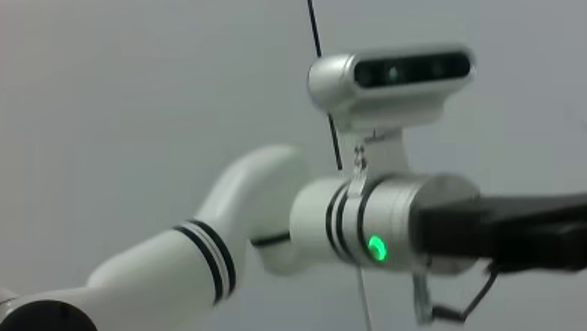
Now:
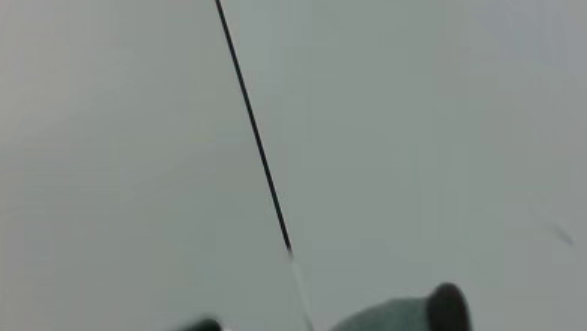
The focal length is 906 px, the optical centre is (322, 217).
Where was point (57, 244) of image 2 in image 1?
[111, 101]
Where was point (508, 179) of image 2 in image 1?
[546, 78]
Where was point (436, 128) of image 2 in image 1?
[482, 22]
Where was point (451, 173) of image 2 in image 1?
[492, 67]
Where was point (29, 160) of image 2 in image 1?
[89, 17]
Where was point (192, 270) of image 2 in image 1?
[236, 137]
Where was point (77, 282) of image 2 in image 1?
[127, 138]
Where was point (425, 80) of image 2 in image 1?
out of view
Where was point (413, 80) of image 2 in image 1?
out of view
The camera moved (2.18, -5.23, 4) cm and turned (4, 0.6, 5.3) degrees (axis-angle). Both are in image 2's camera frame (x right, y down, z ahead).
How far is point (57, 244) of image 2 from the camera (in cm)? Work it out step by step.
Match in image 1: (111, 101)
Lens distortion: small
Without the rotation = (111, 101) rotated by (-4, -0.6, -5.3) degrees = (95, 185)
Parallax in y = 185 - 244 = -59 px
Pixels from centre = 185 - 217 = -32 px
Depth = (focal length * move down - pixels from centre * move ahead) / parallax = (906 * (-5.23) - (-32) * 4) / (-59) = (-4738.38 - (-128)) / (-59) = -4610.38 / (-59) = 78.1 cm
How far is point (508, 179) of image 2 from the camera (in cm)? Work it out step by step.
Match in image 1: (546, 78)
Lens distortion: small
Without the rotation = (546, 78) rotated by (-4, -0.6, -5.3) degrees = (523, 123)
Parallax in y = 123 - 179 = -56 px
Pixels from centre = 123 - 217 = -94 px
Depth = (focal length * move down - pixels from centre * move ahead) / parallax = (906 * (-5.23) - (-94) * 4) / (-56) = (-4738.38 - (-376)) / (-56) = -4362.38 / (-56) = 77.9 cm
